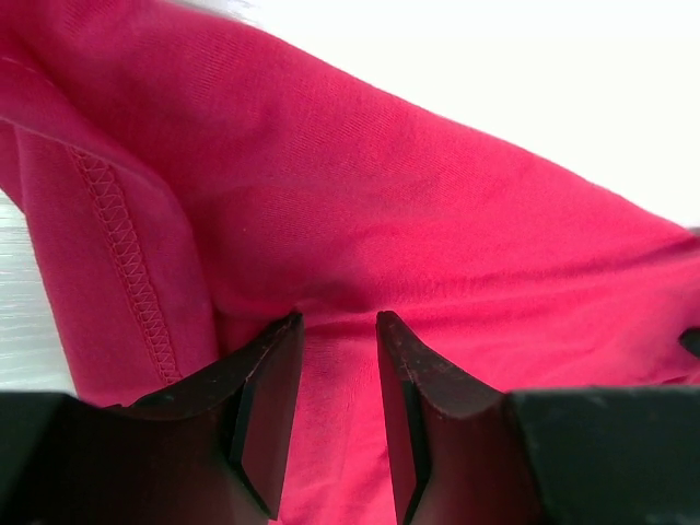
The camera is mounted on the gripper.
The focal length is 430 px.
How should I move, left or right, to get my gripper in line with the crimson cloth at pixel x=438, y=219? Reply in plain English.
Right for the crimson cloth at pixel x=438, y=219.

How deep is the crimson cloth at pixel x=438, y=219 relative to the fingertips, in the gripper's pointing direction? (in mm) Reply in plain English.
23 millimetres forward.

